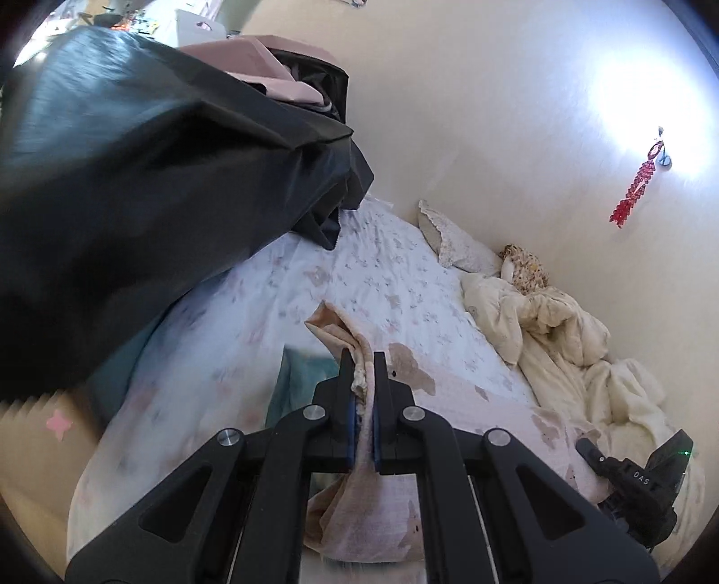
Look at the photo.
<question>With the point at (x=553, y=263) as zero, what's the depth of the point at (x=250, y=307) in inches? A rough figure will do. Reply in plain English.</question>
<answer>Depth difference is -37 inches.</answer>
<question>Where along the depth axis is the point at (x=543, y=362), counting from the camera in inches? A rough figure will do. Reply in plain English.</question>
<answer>28 inches or so.</answer>
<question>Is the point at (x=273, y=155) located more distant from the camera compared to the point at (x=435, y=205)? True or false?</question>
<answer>false</answer>
